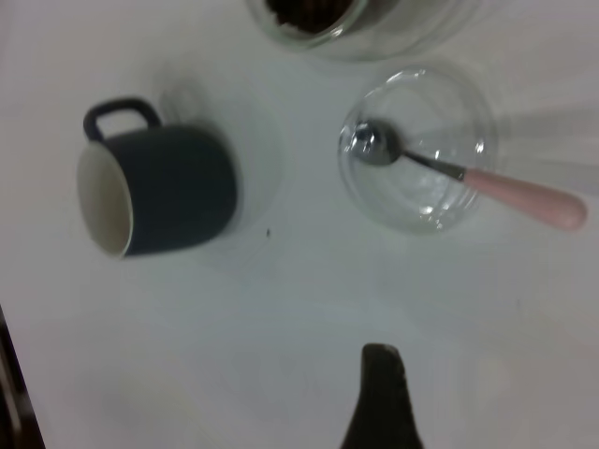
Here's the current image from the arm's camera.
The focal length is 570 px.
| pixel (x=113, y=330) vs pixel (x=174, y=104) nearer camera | pixel (x=174, y=104) |
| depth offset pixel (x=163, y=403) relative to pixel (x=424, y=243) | 26 centimetres |
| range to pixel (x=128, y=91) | 50 centimetres |
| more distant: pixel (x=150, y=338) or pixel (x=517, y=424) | pixel (x=150, y=338) |
